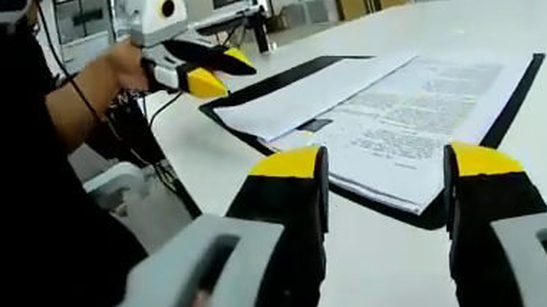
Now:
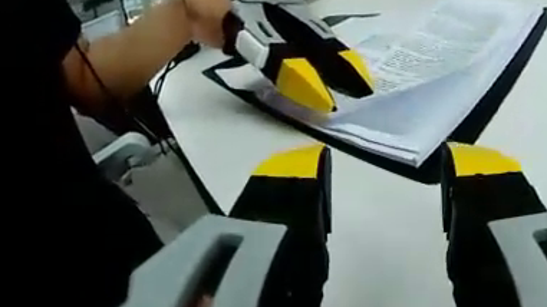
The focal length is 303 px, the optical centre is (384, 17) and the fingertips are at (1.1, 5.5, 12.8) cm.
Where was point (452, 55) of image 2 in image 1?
[448, 103]
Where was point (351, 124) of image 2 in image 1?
[351, 172]
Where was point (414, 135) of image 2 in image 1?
[414, 186]
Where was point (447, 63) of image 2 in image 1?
[443, 112]
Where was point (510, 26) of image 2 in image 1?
[502, 72]
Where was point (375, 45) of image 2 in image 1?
[371, 91]
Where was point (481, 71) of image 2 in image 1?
[476, 119]
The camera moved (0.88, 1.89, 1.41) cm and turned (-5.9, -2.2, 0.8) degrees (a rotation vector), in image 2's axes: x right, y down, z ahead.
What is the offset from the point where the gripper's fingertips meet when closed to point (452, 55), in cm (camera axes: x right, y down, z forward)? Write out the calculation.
Same point in image 1: (448, 103)
Lens distortion: too large to triangulate
Depth by eye ≈ 28.4 cm
Right of the camera ≈ 6.6 cm
Down from the camera ≈ 3.7 cm
From the fingertips = (right, down, depth) - fingertips = (6.6, 3.7, 28.4) - (1.1, 5.5, 12.8) = (5.5, -1.8, 15.6) cm
Between the fingers? no
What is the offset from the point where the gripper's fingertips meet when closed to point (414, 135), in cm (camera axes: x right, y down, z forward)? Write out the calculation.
Same point in image 1: (414, 186)
Lens distortion: too large to triangulate
Depth by eye ≈ 17.7 cm
Right of the camera ≈ 1.8 cm
Down from the camera ≈ 7.4 cm
From the fingertips = (right, down, depth) - fingertips = (1.8, 7.4, 17.7) - (1.1, 5.5, 12.8) = (0.7, 1.9, 4.9) cm
Between the fingers? no
